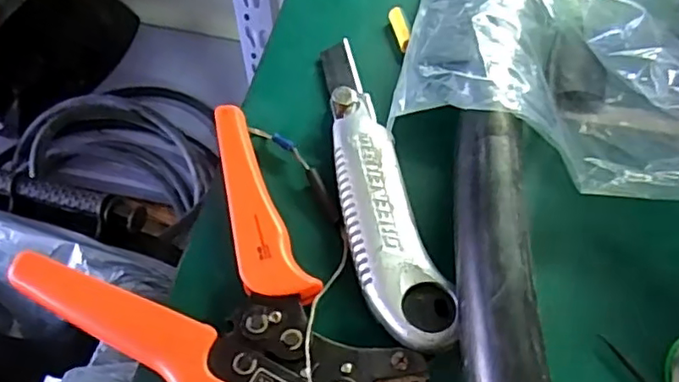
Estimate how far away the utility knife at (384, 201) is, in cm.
30.1
